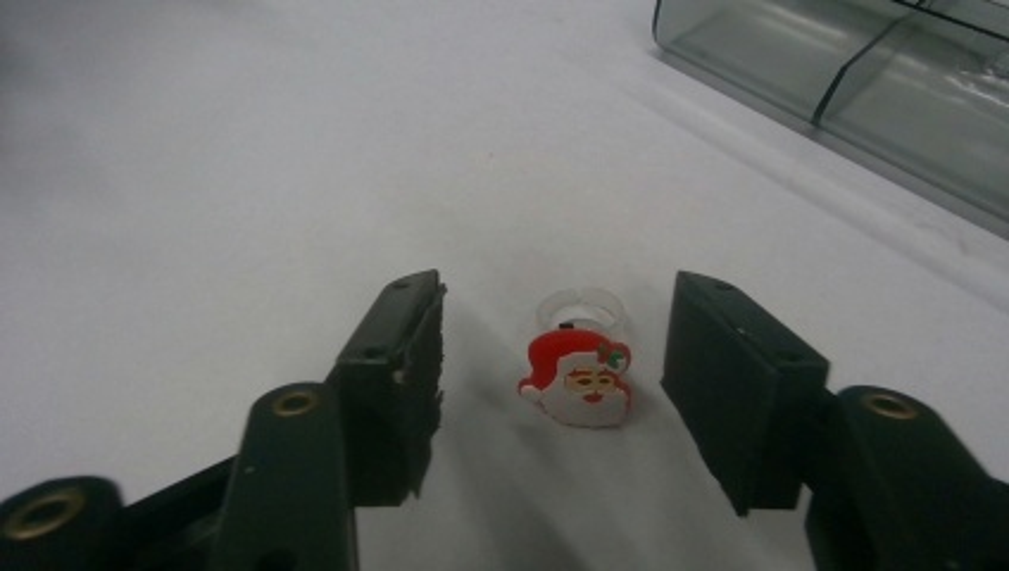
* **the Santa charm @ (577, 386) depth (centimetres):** 10
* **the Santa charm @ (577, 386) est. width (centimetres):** 2
